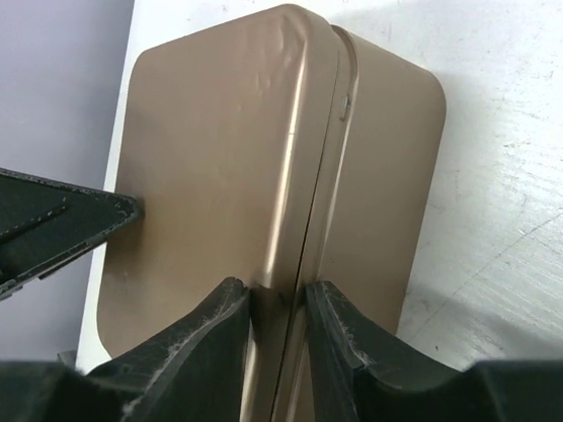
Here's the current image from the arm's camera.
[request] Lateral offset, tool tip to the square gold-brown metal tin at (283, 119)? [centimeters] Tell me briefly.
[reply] 0.2 cm right, roughly.
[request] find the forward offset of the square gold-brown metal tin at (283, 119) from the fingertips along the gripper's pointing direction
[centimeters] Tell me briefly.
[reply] Approximately 3.1 cm.
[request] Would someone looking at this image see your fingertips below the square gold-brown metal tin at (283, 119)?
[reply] Yes.
